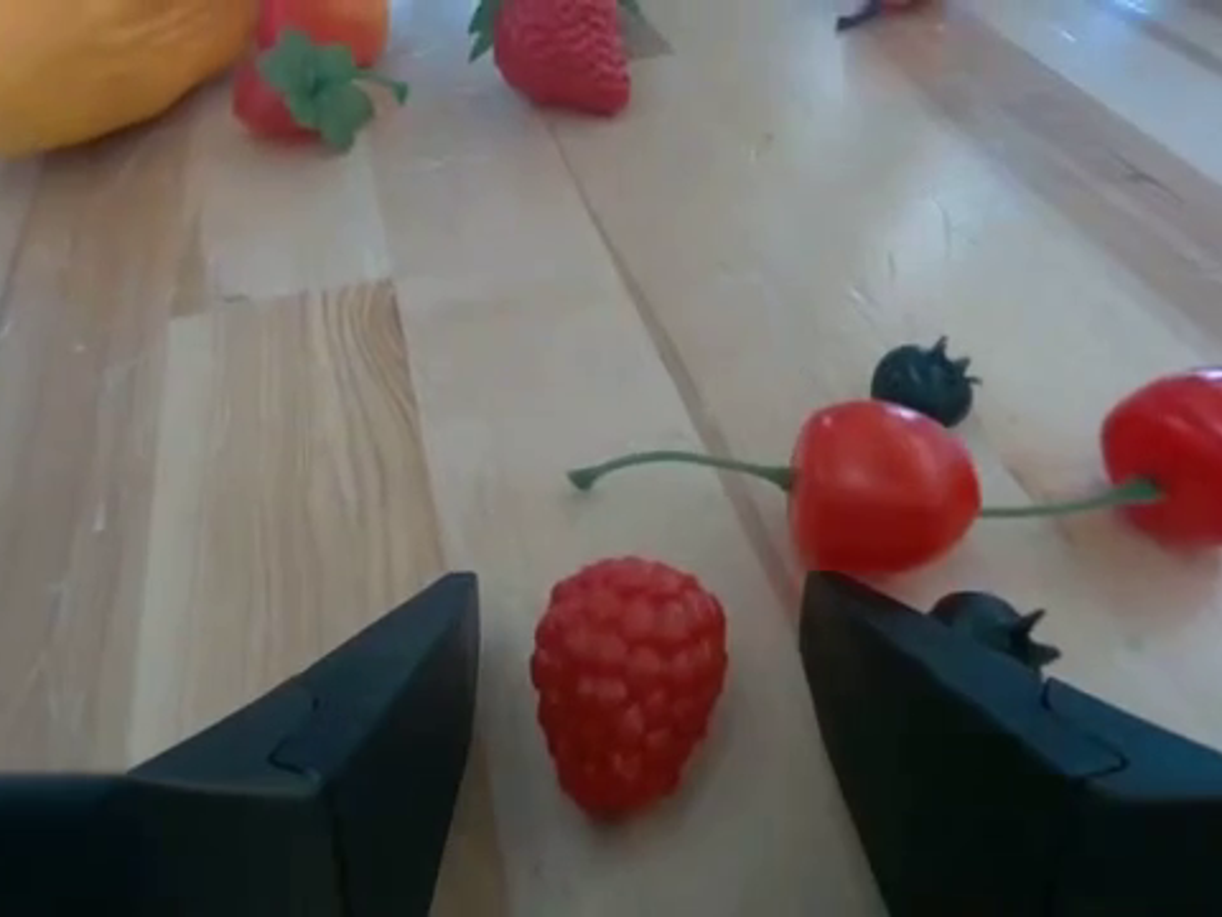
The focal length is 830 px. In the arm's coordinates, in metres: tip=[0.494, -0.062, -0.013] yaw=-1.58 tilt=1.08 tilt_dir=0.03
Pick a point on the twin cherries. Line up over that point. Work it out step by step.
Twin cherries: pixel (894, 490)
Where the gripper would land: (657, 610)
Gap right in the picture ≈ 0.030 m
Gap up in the picture ≈ 0.007 m
Picture right, in the arm's axes = (cos(yaw), sin(yaw)) = (cos(-1.58), sin(-1.58)) = (-0.009, -1.000)
Picture up, in the arm's axes = (-sin(yaw), cos(yaw)) = (1.000, -0.009)
Move = gap right × picture right + gap up × picture up = 0.030 × (-0.009, -1.000) + 0.007 × (1.000, -0.009) = (0.007, -0.030) m
Goal = tip + move = (0.494, -0.062) + (0.007, -0.030) = (0.501, -0.092) m
Distance to move = √(0.007² + (-0.030)²) = 0.031 m
Lined up before the move (within 0.02 m)? 0.031 ≥ 0.02, so no
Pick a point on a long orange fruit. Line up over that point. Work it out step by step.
Long orange fruit: pixel (52, 62)
Where the gripper would land: (657, 610)
Gap right in the picture ≈ -0.122 m
Gap up in the picture ≈ 0.125 m
Picture right, in the arm's axes = (cos(yaw), sin(yaw)) = (cos(-1.58), sin(-1.58)) = (-0.009, -1.000)
Picture up, in the arm's axes = (-sin(yaw), cos(yaw)) = (1.000, -0.009)
Move = gap right × picture right + gap up × picture up = -0.122 × (-0.009, -1.000) + 0.125 × (1.000, -0.009) = (0.126, 0.121) m
Goal = tip + move = (0.494, -0.062) + (0.126, 0.121) = (0.620, 0.059) m
Distance to move = √(0.126² + 0.121²) = 0.175 m
Lined up before the move (within 0.02 m)? 0.175 ≥ 0.02, so no
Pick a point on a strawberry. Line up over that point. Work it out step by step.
Strawberry: pixel (561, 52)
Where the gripper would land: (657, 610)
Gap right in the picture ≈ -0.013 m
Gap up in the picture ≈ 0.142 m
Picture right, in the arm's axes = (cos(yaw), sin(yaw)) = (cos(-1.58), sin(-1.58)) = (-0.009, -1.000)
Picture up, in the arm's axes = (-sin(yaw), cos(yaw)) = (1.000, -0.009)
Move = gap right × picture right + gap up × picture up = -0.013 × (-0.009, -1.000) + 0.142 × (1.000, -0.009) = (0.142, 0.012) m
Goal = tip + move = (0.494, -0.062) + (0.142, 0.012) = (0.636, -0.050) m
Distance to move = √(0.142² + 0.012²) = 0.143 m
Lined up before the move (within 0.02 m)? 0.143 ≥ 0.02, so no
